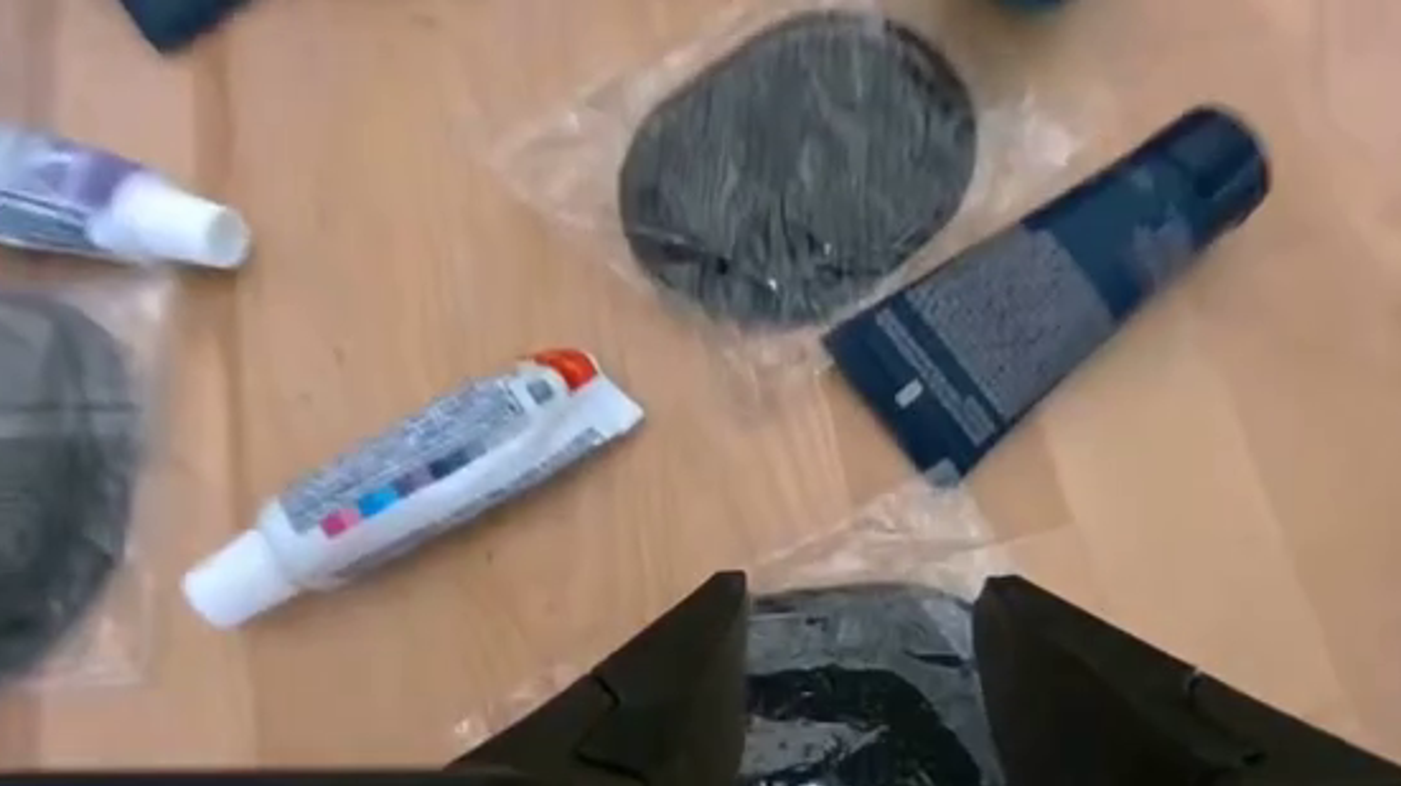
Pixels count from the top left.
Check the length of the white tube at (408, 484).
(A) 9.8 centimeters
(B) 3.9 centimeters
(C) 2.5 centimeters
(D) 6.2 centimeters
A
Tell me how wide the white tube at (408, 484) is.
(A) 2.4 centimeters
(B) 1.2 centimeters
A
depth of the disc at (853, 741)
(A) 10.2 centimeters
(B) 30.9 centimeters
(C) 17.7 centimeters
C
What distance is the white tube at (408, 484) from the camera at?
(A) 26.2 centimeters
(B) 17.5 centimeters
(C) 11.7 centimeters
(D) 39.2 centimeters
B
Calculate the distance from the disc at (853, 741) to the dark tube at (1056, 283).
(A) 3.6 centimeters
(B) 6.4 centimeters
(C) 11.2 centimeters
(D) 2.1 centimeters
C
